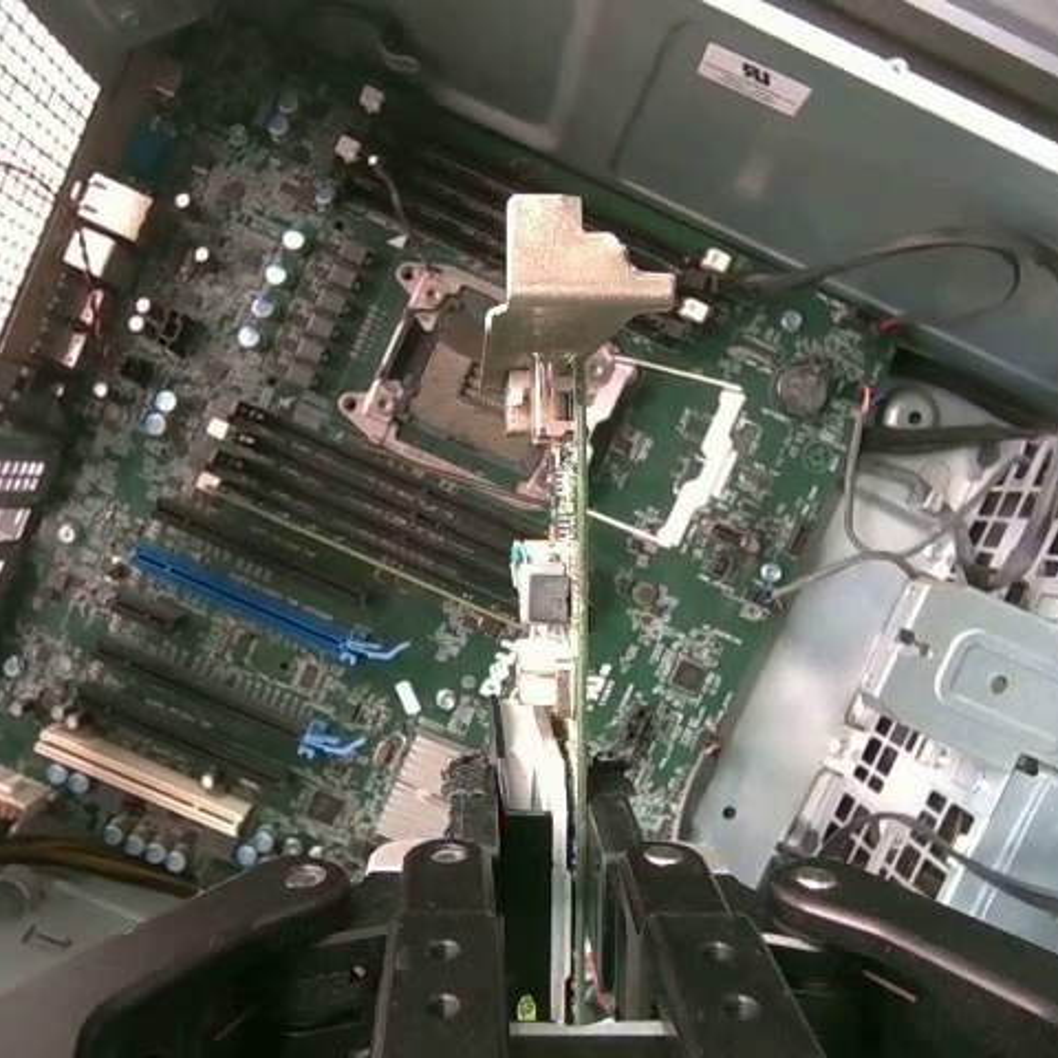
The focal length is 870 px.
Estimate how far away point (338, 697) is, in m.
0.35
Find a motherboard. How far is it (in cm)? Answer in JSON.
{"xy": [254, 655], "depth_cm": 34.9}
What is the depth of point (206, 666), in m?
0.35
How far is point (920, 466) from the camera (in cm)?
36.9
